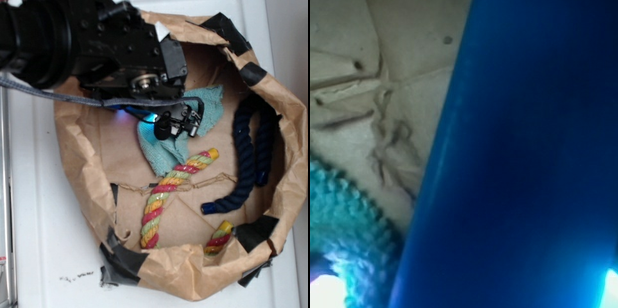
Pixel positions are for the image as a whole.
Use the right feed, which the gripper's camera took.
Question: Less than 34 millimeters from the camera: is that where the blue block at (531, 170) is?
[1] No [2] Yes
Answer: [1]

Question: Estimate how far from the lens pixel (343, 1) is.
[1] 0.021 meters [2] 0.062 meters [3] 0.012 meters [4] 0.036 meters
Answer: [2]

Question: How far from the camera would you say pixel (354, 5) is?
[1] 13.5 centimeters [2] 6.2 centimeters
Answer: [2]

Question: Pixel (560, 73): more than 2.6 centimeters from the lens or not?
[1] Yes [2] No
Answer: [1]

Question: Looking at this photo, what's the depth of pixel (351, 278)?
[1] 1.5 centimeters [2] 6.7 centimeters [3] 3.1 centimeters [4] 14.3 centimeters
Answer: [2]

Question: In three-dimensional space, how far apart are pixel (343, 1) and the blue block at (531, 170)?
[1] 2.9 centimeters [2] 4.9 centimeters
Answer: [2]

